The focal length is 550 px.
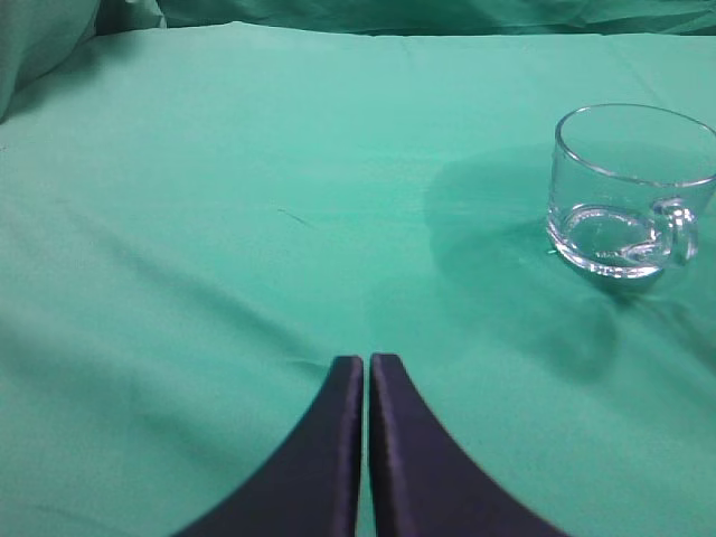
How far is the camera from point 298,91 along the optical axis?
521 millimetres

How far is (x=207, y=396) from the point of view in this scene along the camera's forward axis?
0.27 meters

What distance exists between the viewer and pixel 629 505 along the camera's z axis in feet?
0.71

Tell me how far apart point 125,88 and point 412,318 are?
0.39m

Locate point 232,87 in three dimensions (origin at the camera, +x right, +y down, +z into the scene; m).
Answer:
(-0.120, -0.155, 0.526)

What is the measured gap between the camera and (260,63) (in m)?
0.57

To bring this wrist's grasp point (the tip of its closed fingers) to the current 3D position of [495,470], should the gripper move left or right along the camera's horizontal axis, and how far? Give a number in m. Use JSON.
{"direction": "right", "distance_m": 0.053}

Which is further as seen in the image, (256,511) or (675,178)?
(675,178)

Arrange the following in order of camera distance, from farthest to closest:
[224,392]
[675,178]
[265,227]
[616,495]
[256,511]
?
[265,227]
[675,178]
[224,392]
[616,495]
[256,511]

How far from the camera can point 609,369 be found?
0.884ft

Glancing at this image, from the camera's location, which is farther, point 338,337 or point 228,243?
point 228,243

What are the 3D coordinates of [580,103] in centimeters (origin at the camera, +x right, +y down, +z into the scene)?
(19.4, -12.9, 48.6)

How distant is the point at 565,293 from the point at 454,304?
63 millimetres

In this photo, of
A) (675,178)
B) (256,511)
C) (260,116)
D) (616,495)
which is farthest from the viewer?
(260,116)

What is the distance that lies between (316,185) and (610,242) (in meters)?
0.20

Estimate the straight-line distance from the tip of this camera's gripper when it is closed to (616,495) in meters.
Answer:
0.16

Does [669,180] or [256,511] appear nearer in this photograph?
[256,511]

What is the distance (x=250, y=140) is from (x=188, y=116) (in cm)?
7.2

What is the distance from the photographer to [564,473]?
229 mm

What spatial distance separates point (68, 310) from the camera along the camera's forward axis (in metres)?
0.31

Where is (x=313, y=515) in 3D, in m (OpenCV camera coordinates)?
(-0.005, 0.031, 0.064)

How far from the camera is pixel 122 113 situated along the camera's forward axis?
1.611ft

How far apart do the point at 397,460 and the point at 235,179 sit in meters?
0.36

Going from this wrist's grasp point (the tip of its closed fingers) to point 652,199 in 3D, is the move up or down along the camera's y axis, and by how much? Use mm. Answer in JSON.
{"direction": "up", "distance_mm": 60}

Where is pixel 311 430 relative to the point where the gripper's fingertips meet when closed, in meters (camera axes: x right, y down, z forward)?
(-0.010, -0.007, -0.034)

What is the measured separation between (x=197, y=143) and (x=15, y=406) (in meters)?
0.25

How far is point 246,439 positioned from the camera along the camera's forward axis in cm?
24.8
